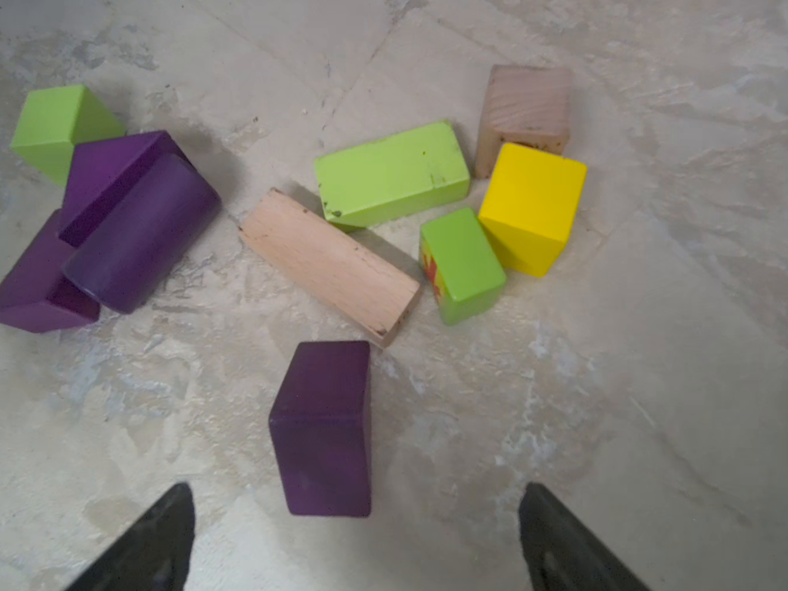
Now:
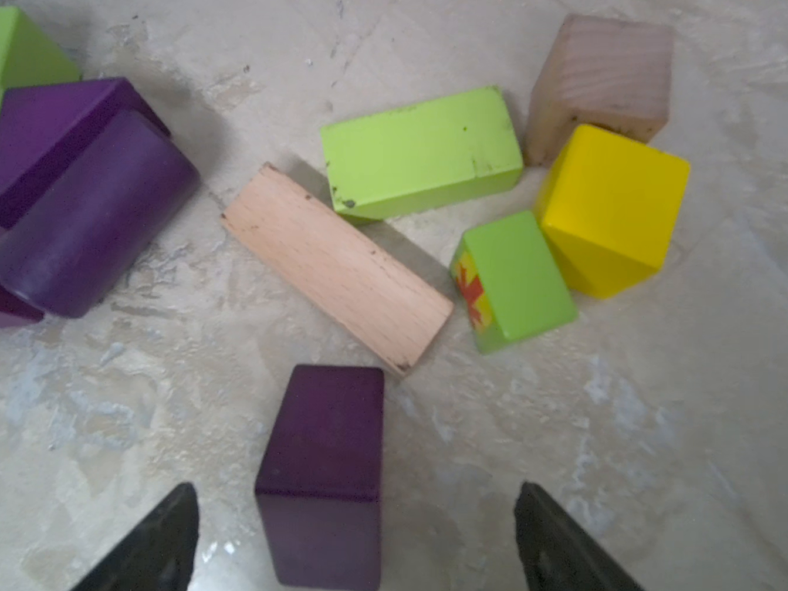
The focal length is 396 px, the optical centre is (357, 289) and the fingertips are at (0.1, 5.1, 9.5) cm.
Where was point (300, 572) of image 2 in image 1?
[306, 500]
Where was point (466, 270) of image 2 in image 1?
[426, 256]
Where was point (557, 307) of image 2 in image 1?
[493, 277]
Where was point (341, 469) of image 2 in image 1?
[334, 404]
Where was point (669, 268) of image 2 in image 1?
[592, 250]
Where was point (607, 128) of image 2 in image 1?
[526, 145]
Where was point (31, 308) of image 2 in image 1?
[94, 306]
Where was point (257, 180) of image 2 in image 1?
[265, 200]
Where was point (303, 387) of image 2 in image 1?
[304, 356]
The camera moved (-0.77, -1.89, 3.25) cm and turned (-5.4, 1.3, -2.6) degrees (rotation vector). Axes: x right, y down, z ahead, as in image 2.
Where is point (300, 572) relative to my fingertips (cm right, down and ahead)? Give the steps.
In image 1: (306, 500)
Lens distortion: small
With the camera's turn undone = (306, 500) rotated by (5.4, -1.3, 2.6) degrees = (291, 452)
Parallax in y = 452 - 572 = -120 px
Pixels from centre = 452 - 289 = 163 px
Depth = (focal length × move down - pixels from centre × move ahead) / parallax = (396 × (-1.89) - 163 × 3.25) / (-120) = (-748.44 - 529.75) / (-120) = -1278.19 / (-120) = 10.7 cm
Right of the camera ≈ -1.6 cm
Down from the camera ≈ 7.1 cm
From the fingertips = (right, down, depth) - fingertips = (-1.6, 7.1, 10.7) - (0.1, 5.1, 9.5) = (-1.7, 2.0, 1.2) cm
Is that point where the fingertips would close? no
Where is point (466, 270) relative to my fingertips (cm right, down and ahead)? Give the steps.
In image 1: (426, 256)
Lens distortion: small
With the camera's turn undone = (426, 256) rotated by (5.4, -1.3, 2.6) degrees = (420, 221)
Parallax in y = 221 - 270 = -49 px
Pixels from centre = 221 - 289 = -68 px
Depth = (focal length × move down - pixels from centre × move ahead) / parallax = (396 × (-1.89) - (-68) × 3.25) / (-49) = (-748.44 - (-221)) / (-49) = -527.44 / (-49) = 10.8 cm
Right of the camera = (x - centre x) × depth / focal length = (466 - 357) × 10.8 / 396 = 3.0 cm
Down from the camera = (y - centre y) × depth / focal length = (270 - 289) × 10.8 / 396 = -0.5 cm
From the fingertips = (right, down, depth) - fingertips = (3.0, -0.5, 10.8) - (0.1, 5.1, 9.5) = (2.9, -5.6, 1.3) cm
Is that point where the fingertips would close? no
